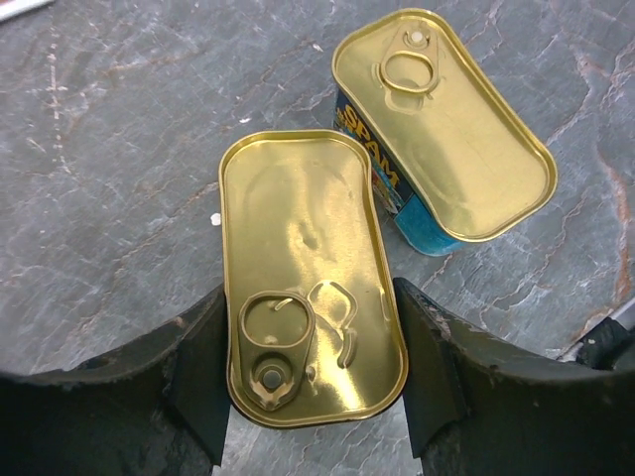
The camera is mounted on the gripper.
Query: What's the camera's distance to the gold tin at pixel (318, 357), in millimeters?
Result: 115 mm
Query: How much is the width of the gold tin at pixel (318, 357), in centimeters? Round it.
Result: 5 cm
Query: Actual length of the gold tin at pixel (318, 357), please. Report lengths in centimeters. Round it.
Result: 10 cm
